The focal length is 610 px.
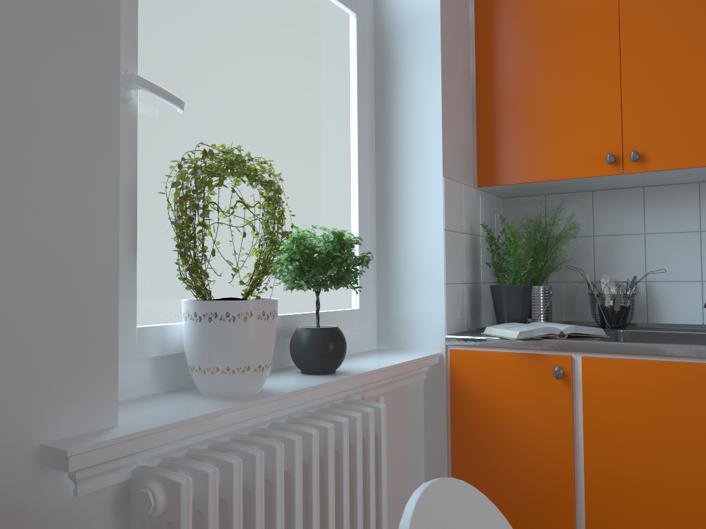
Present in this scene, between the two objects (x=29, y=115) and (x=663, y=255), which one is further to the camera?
(x=663, y=255)

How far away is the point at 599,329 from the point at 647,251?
1.97ft

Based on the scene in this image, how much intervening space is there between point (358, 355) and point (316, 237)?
0.55 metres

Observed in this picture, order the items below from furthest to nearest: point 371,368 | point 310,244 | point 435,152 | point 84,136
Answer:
point 435,152, point 371,368, point 310,244, point 84,136

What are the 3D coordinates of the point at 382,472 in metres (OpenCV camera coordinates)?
(0.12, 0.56, 1.59)

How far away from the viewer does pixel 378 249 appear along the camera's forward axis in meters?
2.25

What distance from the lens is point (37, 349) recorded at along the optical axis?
942 mm

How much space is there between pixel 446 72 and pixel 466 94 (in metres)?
0.20

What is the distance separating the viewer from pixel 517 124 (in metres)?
2.30

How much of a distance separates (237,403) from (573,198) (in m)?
1.83

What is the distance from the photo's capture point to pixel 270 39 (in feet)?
5.68

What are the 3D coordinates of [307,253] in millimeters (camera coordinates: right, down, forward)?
(-70, -12, 1600)

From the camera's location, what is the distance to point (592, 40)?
217 cm

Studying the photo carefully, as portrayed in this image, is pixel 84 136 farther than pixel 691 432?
No

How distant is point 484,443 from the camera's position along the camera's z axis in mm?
2017

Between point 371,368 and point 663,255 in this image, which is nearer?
point 371,368

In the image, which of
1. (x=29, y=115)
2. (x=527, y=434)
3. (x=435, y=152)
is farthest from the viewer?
(x=435, y=152)

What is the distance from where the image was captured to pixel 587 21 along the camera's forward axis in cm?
218

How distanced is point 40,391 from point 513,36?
2066 mm

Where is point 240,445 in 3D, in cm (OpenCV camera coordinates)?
(-18, 37, 120)

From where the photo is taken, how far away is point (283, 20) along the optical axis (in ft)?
5.87

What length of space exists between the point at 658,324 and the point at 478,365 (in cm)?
83

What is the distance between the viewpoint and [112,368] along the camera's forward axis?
106cm
